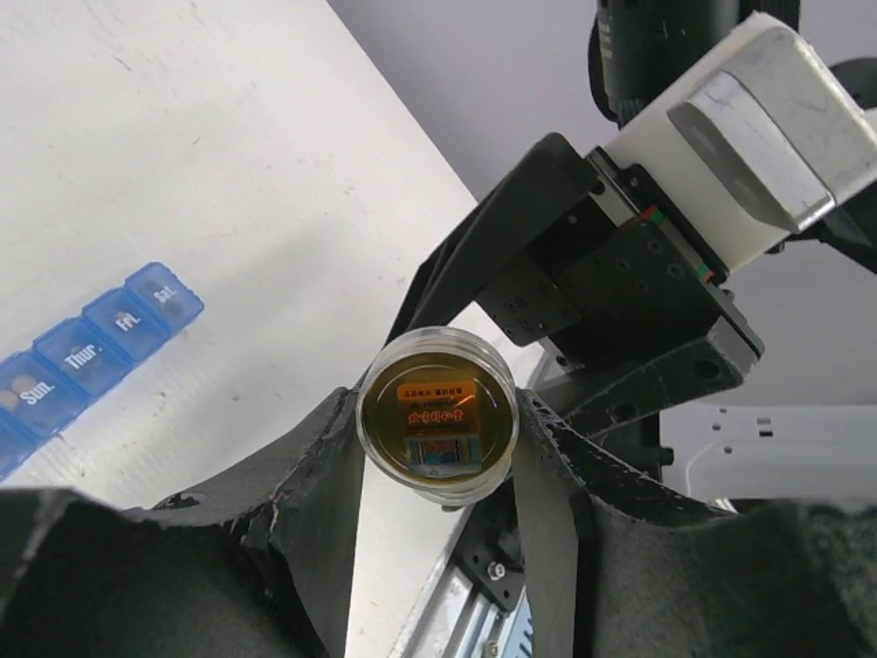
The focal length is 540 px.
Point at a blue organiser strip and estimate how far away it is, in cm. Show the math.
Location: (50, 383)
Opposite edges: (51, 329), (104, 394)
Apparent size = sqrt((104 - 51)**2 + (394 - 329)**2) = 84 px
True size ~ 4.0 cm
Depth = focal length * true size / apparent size = 540 * 4.0 / 84 = 25.7 cm
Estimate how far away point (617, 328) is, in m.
0.201
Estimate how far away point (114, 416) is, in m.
0.284
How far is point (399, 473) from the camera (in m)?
0.132
